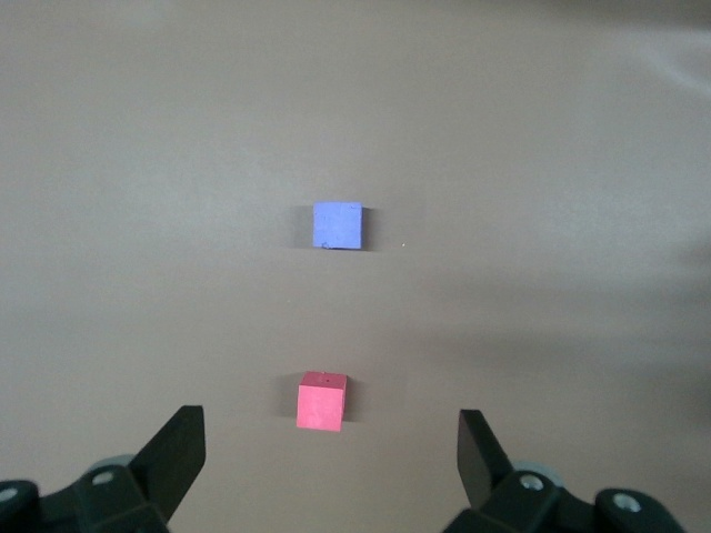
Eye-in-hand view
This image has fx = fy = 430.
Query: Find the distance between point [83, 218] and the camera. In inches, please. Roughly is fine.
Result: That's 24 in.
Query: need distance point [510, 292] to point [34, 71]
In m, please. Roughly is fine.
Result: ~0.74 m
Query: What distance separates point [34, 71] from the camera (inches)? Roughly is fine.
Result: It's 24 in away.
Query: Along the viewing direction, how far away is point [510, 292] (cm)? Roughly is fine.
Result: About 61 cm from the camera.
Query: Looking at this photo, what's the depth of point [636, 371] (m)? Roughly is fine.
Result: Approximately 0.61 m.
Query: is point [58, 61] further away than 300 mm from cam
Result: Yes
